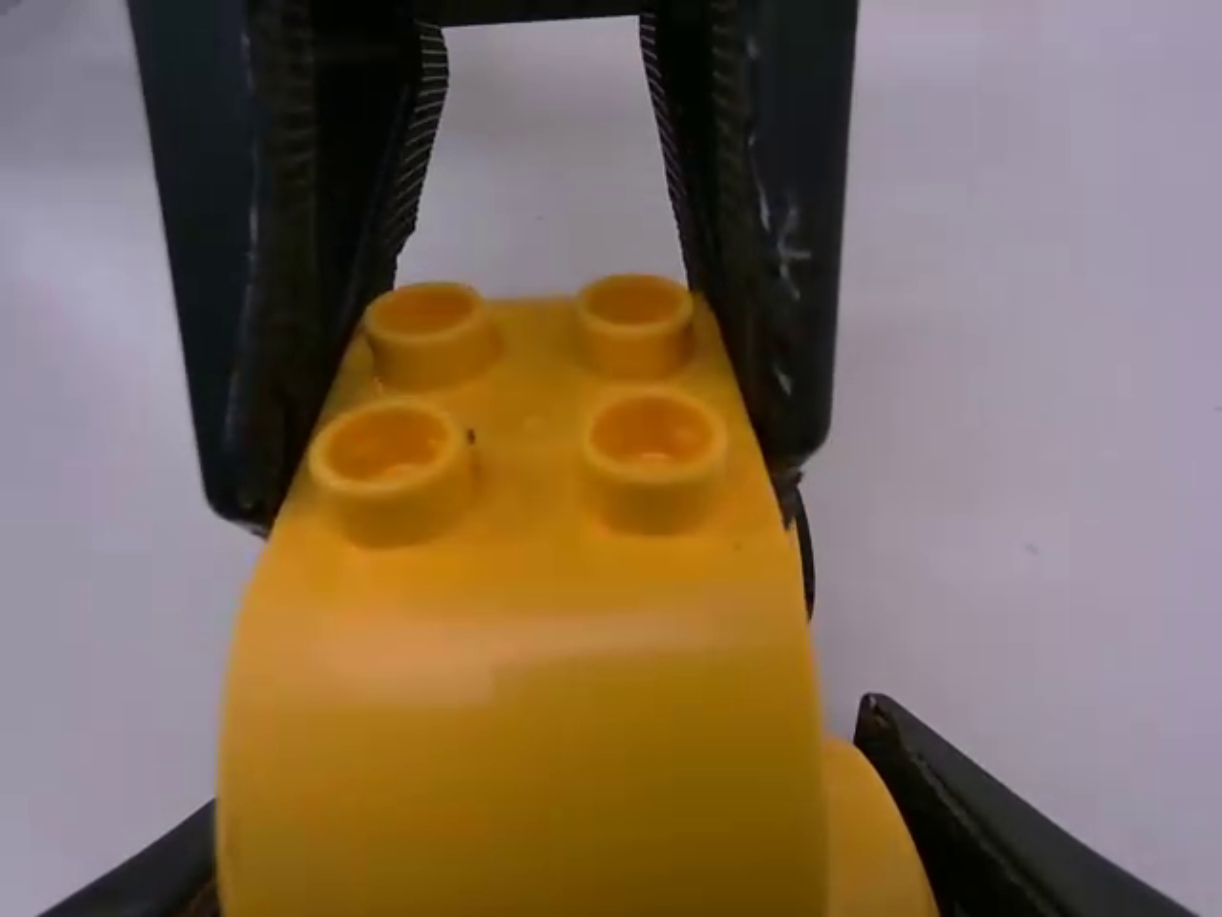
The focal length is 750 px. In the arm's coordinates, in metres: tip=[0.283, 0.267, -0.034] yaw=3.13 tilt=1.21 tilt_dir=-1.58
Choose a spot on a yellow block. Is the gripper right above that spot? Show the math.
Yellow block: at (520, 696)
Spot straight below the gripper: (618, 742)
Error right in the image ≈ -0.006 m
Error up in the image ≈ -0.017 m (as if seen from straight overhead; perspective puts the point's pixel above the landing spot)
Image right, in the arm's axes = (cos(yaw), sin(yaw)) = (cos(3.13), sin(3.13)) = (-1.000, 0.012)
Image up, in the arm's axes = (-sin(yaw), cos(yaw)) = (-0.012, -1.000)
Move = error right × image right + error up × image up = -0.006 × (-1.000, 0.012) + (-0.017) × (-0.012, -1.000) = (0.006, 0.017) m
Target = tip + move = (0.283, 0.267) + (0.006, 0.017) = (0.289, 0.284) m
Distance to move = √(0.006² + 0.017²) = 0.018 m
Lined up (within 0.02 m)? 0.018 < 0.02, so yes
